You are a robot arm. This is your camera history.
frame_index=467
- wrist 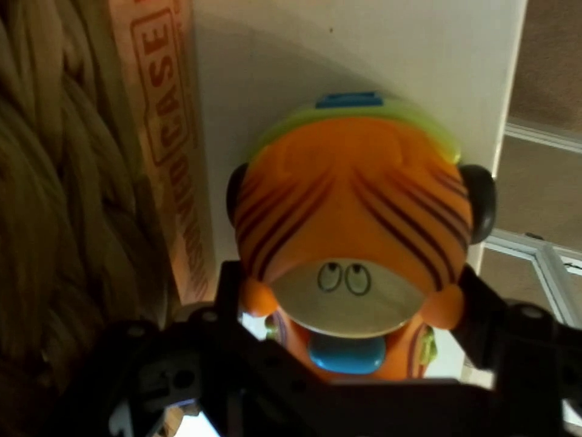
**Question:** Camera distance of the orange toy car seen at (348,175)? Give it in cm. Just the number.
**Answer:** 13.4

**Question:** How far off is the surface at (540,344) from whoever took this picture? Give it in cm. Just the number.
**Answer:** 10.3

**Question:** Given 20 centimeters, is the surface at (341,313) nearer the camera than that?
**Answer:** yep

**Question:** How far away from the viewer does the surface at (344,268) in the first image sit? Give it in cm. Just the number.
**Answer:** 13.4

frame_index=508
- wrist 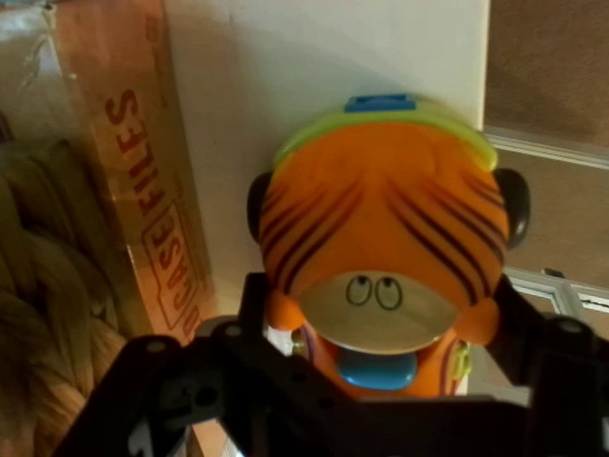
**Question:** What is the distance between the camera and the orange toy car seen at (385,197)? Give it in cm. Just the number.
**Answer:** 13.3

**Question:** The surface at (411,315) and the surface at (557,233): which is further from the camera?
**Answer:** surface at (557,233)

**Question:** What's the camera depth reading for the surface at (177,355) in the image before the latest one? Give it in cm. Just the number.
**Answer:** 11.0

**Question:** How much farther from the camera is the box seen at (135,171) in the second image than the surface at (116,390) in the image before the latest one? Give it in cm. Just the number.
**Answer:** 6.3

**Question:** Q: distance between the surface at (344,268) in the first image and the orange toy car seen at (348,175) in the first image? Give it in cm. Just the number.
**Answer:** 2.8

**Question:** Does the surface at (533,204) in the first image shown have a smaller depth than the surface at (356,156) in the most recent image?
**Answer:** nope

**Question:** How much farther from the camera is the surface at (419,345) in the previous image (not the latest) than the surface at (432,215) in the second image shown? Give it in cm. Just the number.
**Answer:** 3.0

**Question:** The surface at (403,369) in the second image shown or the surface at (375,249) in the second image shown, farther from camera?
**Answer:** surface at (403,369) in the second image shown

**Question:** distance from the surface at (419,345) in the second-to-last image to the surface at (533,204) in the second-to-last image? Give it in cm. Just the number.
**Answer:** 109.0

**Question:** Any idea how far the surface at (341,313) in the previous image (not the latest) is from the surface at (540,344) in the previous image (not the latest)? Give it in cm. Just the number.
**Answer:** 5.1

